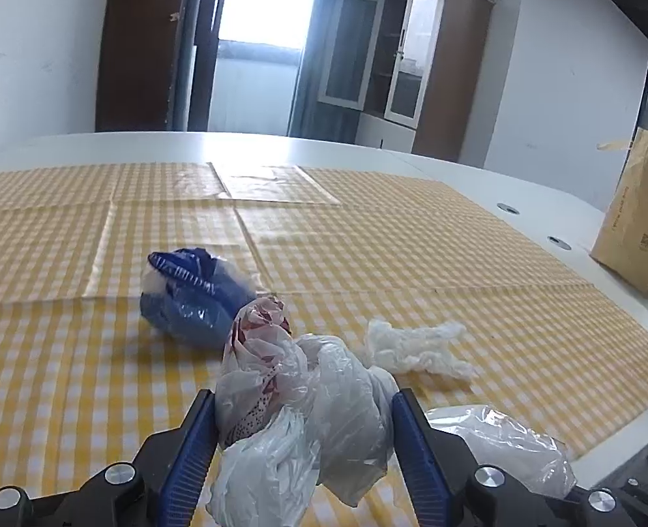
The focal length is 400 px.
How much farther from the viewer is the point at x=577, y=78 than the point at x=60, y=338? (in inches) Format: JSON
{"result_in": 82.0}
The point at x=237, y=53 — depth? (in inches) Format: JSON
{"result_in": 127.2}
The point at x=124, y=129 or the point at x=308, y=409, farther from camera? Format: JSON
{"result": "point at x=124, y=129"}
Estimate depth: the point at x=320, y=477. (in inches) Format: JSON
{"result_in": 4.0}
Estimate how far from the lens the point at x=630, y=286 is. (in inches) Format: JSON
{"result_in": 27.7}
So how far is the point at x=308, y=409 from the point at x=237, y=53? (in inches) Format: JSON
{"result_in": 148.6}
